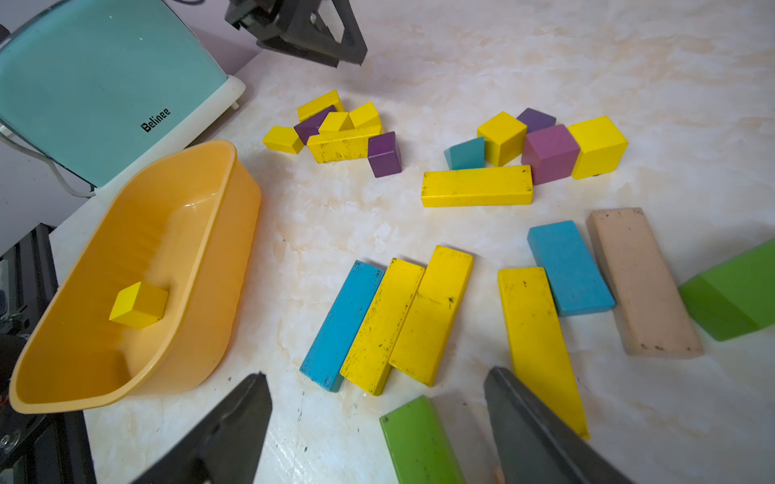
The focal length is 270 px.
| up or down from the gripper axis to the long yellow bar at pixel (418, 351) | down |
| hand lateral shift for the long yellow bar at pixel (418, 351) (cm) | 2.6 right |
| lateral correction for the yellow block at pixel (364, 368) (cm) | 1.0 left |
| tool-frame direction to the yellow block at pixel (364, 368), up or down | down |
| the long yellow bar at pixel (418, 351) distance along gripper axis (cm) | 6.7 |
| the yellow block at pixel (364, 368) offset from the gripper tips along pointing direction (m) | 0.066 |
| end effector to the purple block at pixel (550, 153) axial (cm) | 15.3 |
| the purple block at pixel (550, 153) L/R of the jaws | right |
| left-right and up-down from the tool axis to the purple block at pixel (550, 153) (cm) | 13.3 right, 4.5 up |
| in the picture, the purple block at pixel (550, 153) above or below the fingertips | above |
